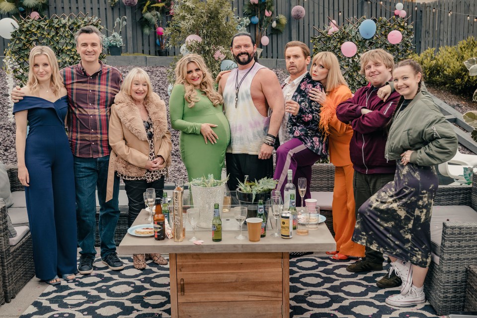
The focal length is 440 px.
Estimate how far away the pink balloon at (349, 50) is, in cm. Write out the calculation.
Edge pixels: (340, 49), (357, 49)
True span ≈ 21.7 cm
Span in pixels = 357 − 340 = 17 px
Distance = focal length × true span ÷ span in pixels = 440 × 21.7 ÷ 17 = 561.6 cm
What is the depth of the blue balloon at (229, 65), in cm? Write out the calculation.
Edge pixels: (220, 67), (237, 65)
True span ≈ 22.1 cm
Span in pixels = √((237 − 220)² + (67 − 65)²) = 17 px
Distance = focal length × true span ÷ span in pixels = 440 × 22.1 ÷ 17 = 572.0 cm
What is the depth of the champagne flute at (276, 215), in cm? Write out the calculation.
Edge pixels: (277, 191), (276, 236)
True span ≈ 26.7 cm
Span in pixels = √((277 − 276)² + (236 − 191)²) = 45 px
Distance = focal length × true span ÷ span in pixels = 440 × 26.7 ÷ 45 = 261.1 cm
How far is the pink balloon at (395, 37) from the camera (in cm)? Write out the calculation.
Edge pixels: (387, 37), (402, 37)
True span ≈ 21.4 cm
Span in pixels = 402 − 387 = 15 px
Distance = focal length × true span ÷ span in pixels = 440 × 21.4 ÷ 15 = 627.7 cm
